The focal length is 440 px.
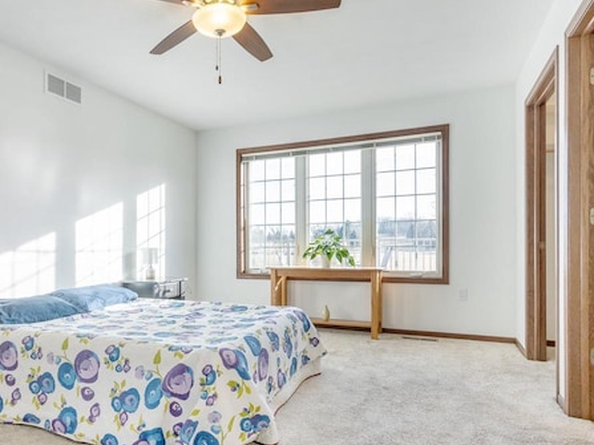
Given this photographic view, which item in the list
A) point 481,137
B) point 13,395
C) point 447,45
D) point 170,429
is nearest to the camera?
point 170,429

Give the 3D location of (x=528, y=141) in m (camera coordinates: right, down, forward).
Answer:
(1.95, -0.69, 3.99)

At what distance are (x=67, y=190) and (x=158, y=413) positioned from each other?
2511 mm

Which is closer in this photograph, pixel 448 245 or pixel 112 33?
pixel 112 33

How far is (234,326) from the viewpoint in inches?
105

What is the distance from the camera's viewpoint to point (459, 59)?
12.6 feet

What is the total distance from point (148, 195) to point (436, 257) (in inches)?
125

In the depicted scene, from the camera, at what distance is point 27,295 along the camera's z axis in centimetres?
327

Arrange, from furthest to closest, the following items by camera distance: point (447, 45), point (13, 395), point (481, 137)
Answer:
point (481, 137)
point (447, 45)
point (13, 395)

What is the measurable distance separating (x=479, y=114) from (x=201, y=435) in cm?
409

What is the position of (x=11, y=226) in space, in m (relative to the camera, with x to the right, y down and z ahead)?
(-2.17, 0.03, 3.18)

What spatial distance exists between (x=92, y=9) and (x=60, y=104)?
3.94 ft

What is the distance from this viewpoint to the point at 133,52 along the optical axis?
3414 millimetres

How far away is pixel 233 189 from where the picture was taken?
5.63m

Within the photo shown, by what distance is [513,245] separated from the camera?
4491mm

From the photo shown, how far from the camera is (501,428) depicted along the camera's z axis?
2395 mm

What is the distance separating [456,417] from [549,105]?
312 centimetres

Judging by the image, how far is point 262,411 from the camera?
6.63 feet

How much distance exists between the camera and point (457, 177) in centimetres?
471

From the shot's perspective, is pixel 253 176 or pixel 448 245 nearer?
pixel 448 245

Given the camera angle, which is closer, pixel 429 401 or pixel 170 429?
pixel 170 429

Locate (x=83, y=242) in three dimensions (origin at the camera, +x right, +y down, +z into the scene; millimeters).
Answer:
(-1945, 180, 3860)

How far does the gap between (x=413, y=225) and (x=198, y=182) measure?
275 cm
